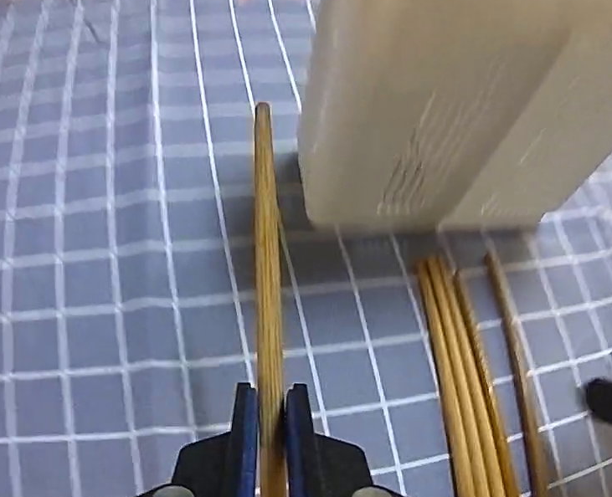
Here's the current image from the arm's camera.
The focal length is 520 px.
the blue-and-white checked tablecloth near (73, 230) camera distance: 22.3 centimetres
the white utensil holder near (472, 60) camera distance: 14.9 centimetres
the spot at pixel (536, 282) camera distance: 24.9 centimetres
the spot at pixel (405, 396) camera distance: 21.0 centimetres
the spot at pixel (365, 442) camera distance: 19.8 centimetres
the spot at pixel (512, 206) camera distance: 23.9 centimetres
